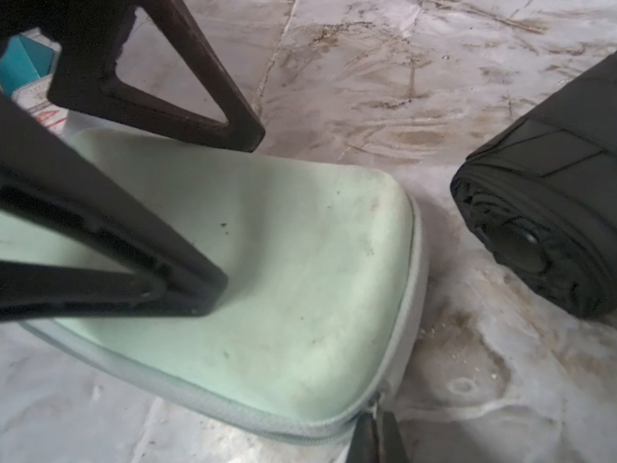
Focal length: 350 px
Estimate depth: the spot at (288,84). A rough figure will do. Say it as you would aloud.
Answer:
twenty-two centimetres
In three-dimensional space, how far apart are the spot at (288,84) and the spot at (614,243)? A rough figure will do. Say it as you would aloud.
Answer:
nineteen centimetres
i need the depth for the spot at (546,353)
A rough figure will do. Say it as you would aloud.
Answer:
ten centimetres
depth of the spot at (545,322)
A rough figure will do. Say it as you would aloud.
Answer:
ten centimetres
what's the gap in depth from the spot at (163,282) to the spot at (205,129)
A rough figure will do. Say it as you would aloud.
Answer:
seven centimetres
Work out how far the spot at (614,243) is from the camera's viewpoint. A rough figure will do. Say it as you would aloud.
Answer:
eight centimetres
Need depth of the spot at (164,5) from the camera. A rough figure will do. Say it as you would aloud.
Answer:
thirteen centimetres
If you measured straight from the spot at (545,322) to the spot at (163,282) with a ruler, what would you get? A rough figure will do. Say it as you would aloud.
Answer:
eleven centimetres
